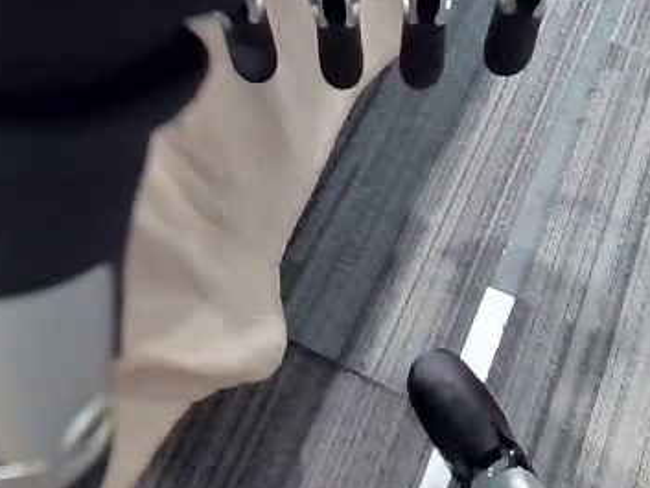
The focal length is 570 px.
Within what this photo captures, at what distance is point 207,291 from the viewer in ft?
1.10

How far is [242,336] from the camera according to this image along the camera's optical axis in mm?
366

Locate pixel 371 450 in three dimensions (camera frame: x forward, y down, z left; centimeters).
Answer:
(58.5, 20.3, -4.7)

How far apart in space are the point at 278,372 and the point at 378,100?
1.107 feet

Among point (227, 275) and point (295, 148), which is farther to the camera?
point (295, 148)

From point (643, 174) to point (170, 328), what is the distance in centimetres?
55.1

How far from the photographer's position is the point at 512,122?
2.168 ft

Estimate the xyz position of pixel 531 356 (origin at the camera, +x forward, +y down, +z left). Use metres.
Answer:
(0.582, 0.117, -0.214)

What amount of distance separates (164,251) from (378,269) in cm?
36.2

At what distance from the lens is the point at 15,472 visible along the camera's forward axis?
81mm

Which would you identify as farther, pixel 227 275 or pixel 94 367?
pixel 227 275

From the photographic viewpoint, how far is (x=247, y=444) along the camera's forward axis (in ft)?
1.99

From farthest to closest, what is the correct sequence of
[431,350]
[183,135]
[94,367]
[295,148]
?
[431,350] > [295,148] > [183,135] > [94,367]

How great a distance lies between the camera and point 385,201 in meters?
0.66

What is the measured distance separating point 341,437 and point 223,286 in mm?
305

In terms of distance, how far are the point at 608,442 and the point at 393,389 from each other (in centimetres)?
21.8

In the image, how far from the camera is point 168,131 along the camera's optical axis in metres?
0.29

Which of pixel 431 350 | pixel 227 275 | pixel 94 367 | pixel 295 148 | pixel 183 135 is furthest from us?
pixel 431 350

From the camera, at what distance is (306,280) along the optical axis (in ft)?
2.12

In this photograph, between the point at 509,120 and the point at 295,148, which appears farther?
the point at 509,120

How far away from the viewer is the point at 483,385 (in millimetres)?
570

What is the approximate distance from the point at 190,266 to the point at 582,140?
1.669 ft

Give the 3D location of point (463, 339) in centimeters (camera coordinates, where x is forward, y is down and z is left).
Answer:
(59.9, 10.1, -14.5)
